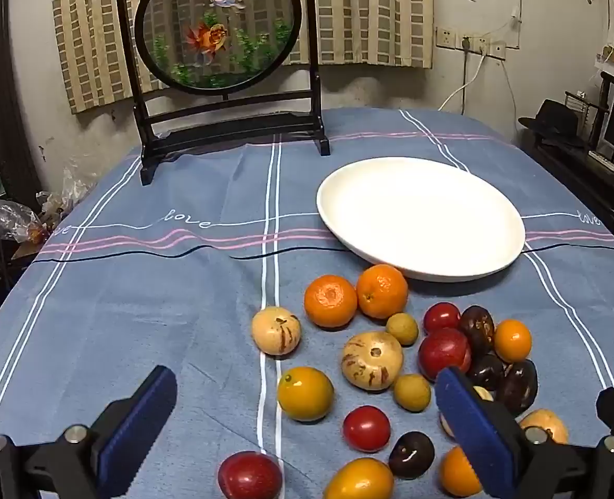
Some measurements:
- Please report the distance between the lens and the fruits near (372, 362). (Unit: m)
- 0.208 meters
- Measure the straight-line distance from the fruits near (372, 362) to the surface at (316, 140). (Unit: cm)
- 48.6 centimeters
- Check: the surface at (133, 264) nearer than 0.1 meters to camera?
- no
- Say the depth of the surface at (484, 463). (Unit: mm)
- 63 millimeters
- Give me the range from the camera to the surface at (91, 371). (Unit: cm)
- 23.1 centimeters
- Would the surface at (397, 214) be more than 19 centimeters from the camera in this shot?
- yes
